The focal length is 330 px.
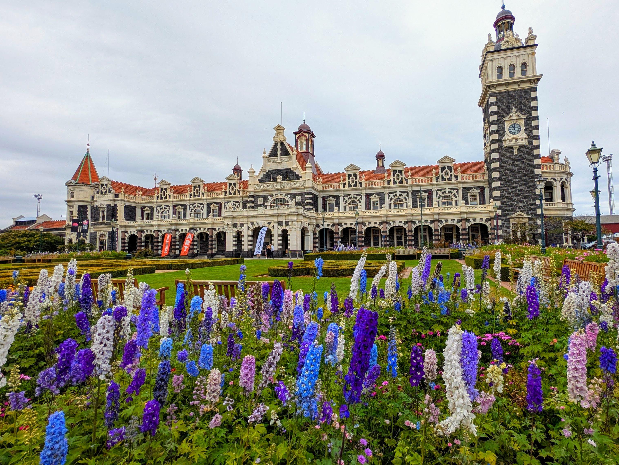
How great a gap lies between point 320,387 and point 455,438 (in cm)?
102

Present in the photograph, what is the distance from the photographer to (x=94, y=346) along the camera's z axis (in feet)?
8.32

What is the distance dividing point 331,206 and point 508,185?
1957 centimetres

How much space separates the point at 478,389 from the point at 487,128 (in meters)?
36.0

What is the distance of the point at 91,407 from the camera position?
115 inches

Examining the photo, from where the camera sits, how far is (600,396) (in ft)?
7.65

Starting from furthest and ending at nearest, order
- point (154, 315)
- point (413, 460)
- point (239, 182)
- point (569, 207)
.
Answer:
point (239, 182), point (569, 207), point (154, 315), point (413, 460)

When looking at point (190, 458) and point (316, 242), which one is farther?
point (316, 242)

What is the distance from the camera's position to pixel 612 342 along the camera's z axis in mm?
3195

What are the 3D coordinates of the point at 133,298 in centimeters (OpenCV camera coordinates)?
(-240, 91, 493)

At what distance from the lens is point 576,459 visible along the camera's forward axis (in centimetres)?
202

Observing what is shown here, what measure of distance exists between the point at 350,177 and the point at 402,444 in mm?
39140

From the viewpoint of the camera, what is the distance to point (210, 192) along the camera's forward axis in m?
48.7

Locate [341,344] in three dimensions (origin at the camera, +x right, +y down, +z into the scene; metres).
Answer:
(0.29, 0.96, 2.81)

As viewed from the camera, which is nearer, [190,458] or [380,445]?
[190,458]

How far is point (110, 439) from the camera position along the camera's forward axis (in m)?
2.33

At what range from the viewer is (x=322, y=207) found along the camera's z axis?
4076cm

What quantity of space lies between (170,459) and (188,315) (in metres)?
2.28

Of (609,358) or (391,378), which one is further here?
(391,378)

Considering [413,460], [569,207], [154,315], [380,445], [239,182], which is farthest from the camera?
[239,182]

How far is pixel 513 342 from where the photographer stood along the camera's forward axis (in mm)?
4136

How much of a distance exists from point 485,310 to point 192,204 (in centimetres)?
4835

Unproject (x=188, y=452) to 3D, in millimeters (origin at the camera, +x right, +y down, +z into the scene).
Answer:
(-806, 1498, 2371)
